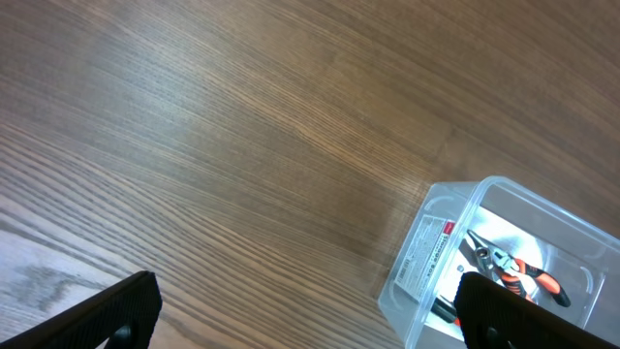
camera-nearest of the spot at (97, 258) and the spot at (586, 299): spot at (97, 258)
